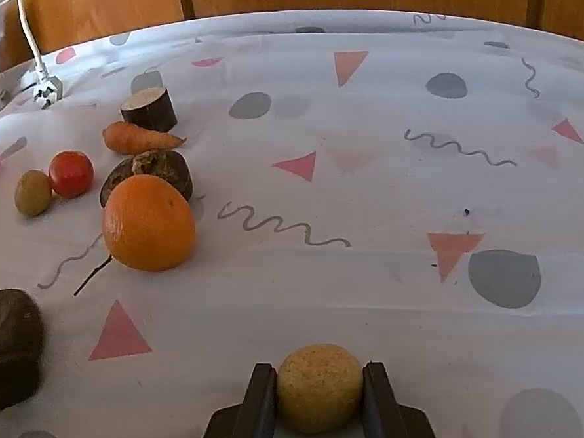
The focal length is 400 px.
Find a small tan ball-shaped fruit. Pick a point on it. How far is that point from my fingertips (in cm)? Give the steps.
Where the fingertips would meet: at (320, 378), depth ≈ 12.9 cm
Small tan ball-shaped fruit: at (320, 377), depth ≈ 10.9 cm
Ahead = object depth - fingertip depth = 10.9 - 12.9 = -2.0 cm
Right of the fingertips ≈ 0.0 cm
Down from the fingertips ≈ -0.6 cm
Straight-line distance = √(ahead² + right² + down²) = √((-2.0)² + 0.0² + (-0.6)²) = 2.1 cm
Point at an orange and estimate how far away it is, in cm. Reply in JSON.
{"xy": [146, 220], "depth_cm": 14.4}
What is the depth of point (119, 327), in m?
0.144
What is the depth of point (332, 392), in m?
0.108
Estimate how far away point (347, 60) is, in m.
0.261
